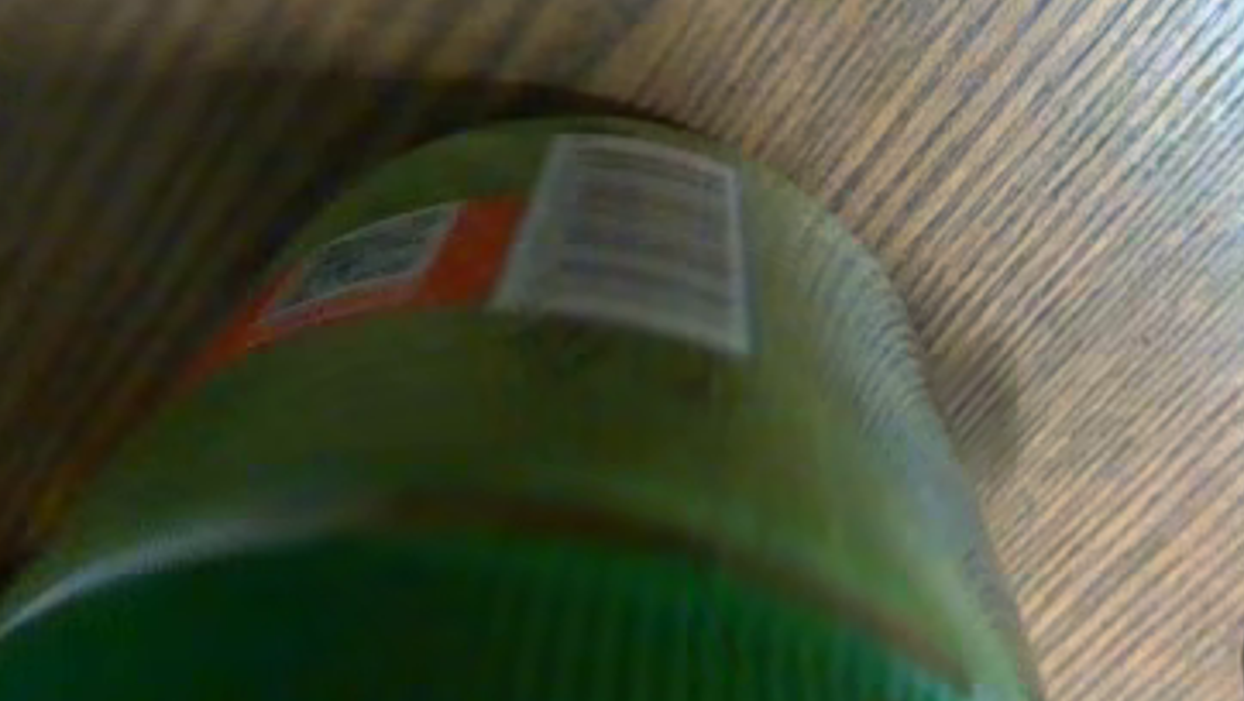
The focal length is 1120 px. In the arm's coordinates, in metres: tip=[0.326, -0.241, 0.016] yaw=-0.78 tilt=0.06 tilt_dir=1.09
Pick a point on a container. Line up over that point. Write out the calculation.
Container: pixel (524, 551)
Where the gripper would land: (681, 451)
Offset right in the image ≈ -0.005 m
Offset up in the image ≈ 0.037 m (measured in the arm's xy plane; from this camera angle, the point appears below the landing spot)
Image right, in the arm's axes = (cos(yaw), sin(yaw)) = (cos(-0.78), sin(-0.78)) = (0.711, -0.703)
Image up, in the arm's axes = (-sin(yaw), cos(yaw)) = (0.703, 0.711)
Move = offset right * image right + offset up * image up = -0.005 * (0.711, -0.703) + 0.037 * (0.703, 0.711) = (0.022, 0.030) m
Target = tip + move = (0.326, -0.241) + (0.022, 0.030) = (0.348, -0.211) m
Length of the move = sqrt(0.022^2 + 0.030^2) = 0.037 m
Lined up before moving (within 0.02 m)? 0.037 >= 0.02, so no
